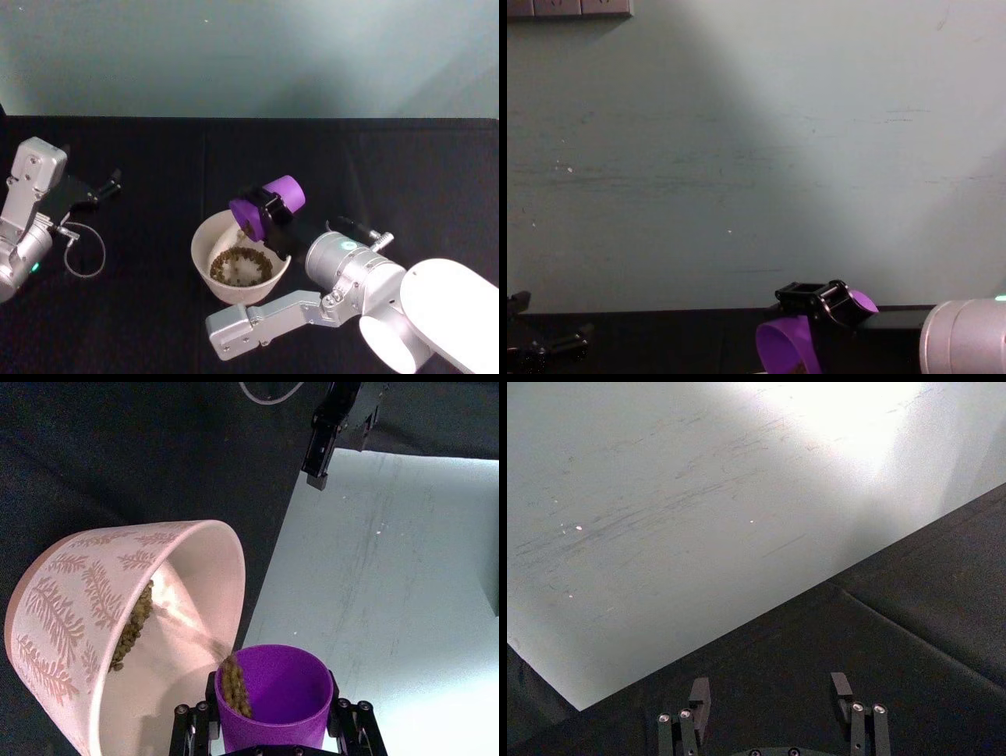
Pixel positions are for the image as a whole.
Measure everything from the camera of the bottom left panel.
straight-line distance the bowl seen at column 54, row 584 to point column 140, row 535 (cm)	4.2
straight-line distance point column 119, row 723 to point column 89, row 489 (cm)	13.3
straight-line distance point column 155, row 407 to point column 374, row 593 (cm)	71.3
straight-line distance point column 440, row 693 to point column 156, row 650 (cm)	71.5
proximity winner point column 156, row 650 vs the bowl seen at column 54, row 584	bowl seen at column 54, row 584
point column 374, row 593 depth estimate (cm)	77.8
